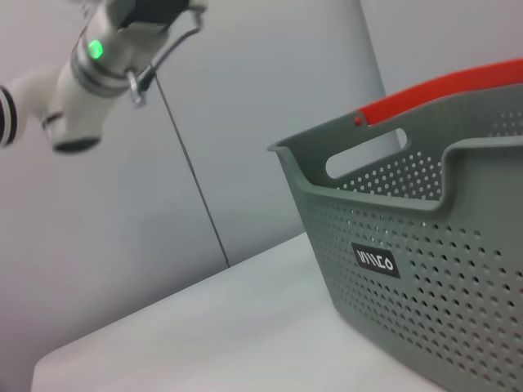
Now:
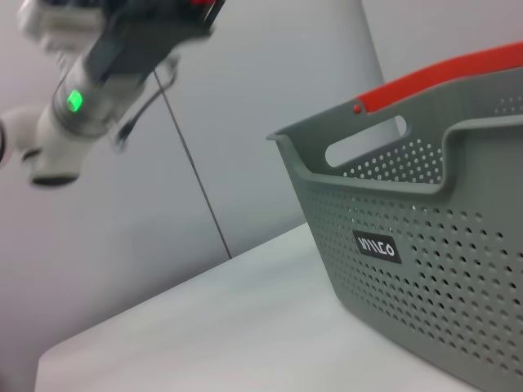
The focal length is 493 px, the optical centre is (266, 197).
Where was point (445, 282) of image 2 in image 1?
[443, 298]
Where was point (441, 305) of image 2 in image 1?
[439, 321]
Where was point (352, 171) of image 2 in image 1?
[352, 182]
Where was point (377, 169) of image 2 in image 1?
[377, 181]
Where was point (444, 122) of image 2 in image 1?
[445, 136]
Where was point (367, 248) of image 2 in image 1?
[366, 261]
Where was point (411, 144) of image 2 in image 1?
[411, 156]
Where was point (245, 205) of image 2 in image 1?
[245, 213]
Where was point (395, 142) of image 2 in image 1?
[395, 154]
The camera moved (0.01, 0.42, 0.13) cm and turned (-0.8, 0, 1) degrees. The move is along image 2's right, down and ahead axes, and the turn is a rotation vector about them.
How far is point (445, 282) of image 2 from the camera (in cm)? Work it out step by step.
Match in image 1: (443, 298)
Lens distortion: small
Corrected for the turn = (443, 298) rotated by (0.8, 0, -1) degrees = (444, 288)
Disparity in y = 288 - 282 = 6 px, too small to triangulate
Estimated depth ≈ 32.1 cm
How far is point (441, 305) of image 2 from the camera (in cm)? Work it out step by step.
Match in image 1: (439, 321)
Lens distortion: small
Corrected for the turn = (439, 321) rotated by (0.8, 0, -1) degrees = (440, 311)
Disparity in y = 311 - 305 = 6 px, too small to triangulate
Estimated depth ≈ 33.5 cm
